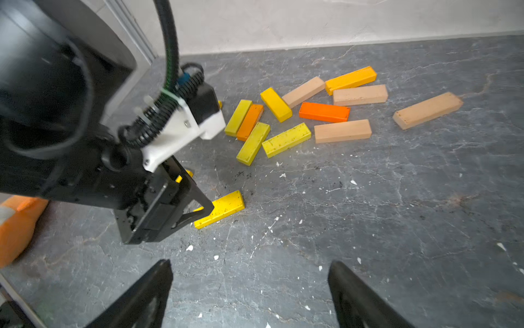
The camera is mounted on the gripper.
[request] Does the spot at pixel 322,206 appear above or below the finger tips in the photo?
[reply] In the photo, the spot at pixel 322,206 is above the finger tips.
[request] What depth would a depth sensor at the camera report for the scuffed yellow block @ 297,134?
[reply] The scuffed yellow block @ 297,134 sits about 13.5 inches away.
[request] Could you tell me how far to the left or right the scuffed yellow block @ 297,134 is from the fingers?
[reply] Best guess: 3.2 inches to the right.
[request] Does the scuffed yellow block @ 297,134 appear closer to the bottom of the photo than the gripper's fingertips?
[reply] No.
